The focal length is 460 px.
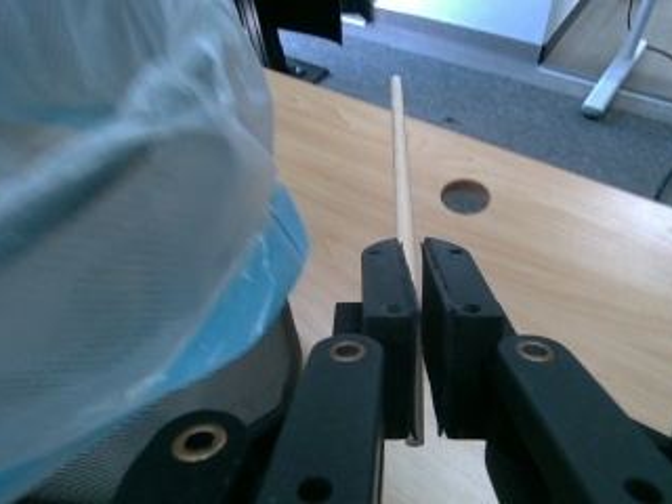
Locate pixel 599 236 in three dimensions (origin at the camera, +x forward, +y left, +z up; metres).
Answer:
(0.408, -0.247, 0.015)

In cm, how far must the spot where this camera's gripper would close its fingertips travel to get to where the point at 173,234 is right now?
7.5

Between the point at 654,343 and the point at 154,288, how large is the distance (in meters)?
0.366

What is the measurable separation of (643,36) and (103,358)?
7.452 ft

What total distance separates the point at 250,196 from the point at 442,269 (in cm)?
9.3

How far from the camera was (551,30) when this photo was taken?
5.443 ft

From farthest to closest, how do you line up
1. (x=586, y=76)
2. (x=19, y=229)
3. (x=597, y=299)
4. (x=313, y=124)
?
(x=586, y=76) > (x=313, y=124) > (x=597, y=299) > (x=19, y=229)

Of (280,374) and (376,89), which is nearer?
(280,374)

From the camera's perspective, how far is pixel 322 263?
42.9cm

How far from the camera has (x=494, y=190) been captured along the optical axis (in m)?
0.462

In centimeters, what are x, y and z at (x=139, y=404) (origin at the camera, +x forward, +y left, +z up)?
(15.5, 6.4, -5.0)

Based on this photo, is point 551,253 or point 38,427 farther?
point 551,253

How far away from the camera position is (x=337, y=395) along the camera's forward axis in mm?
61

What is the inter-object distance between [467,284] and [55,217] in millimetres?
98

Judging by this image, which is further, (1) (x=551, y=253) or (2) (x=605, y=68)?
(2) (x=605, y=68)

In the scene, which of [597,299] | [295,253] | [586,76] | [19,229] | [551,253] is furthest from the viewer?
[586,76]

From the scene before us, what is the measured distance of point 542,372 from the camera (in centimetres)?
6.3

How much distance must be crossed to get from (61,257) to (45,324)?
2.0 centimetres

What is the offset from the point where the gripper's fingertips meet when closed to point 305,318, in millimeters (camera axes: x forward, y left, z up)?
(283, 43, -50)

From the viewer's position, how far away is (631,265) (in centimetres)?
38.4

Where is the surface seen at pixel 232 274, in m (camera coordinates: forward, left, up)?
(0.177, 0.039, -0.008)

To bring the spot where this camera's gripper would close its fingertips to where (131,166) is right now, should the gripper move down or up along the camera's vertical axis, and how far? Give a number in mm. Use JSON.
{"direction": "up", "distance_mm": 28}

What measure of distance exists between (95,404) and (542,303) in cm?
33.6

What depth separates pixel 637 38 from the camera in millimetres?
1542

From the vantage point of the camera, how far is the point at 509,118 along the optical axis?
5.035 ft

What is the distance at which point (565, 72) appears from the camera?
5.412 ft

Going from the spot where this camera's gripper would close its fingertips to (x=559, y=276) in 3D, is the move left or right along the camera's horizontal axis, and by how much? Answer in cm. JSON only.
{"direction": "right", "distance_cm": 17.9}
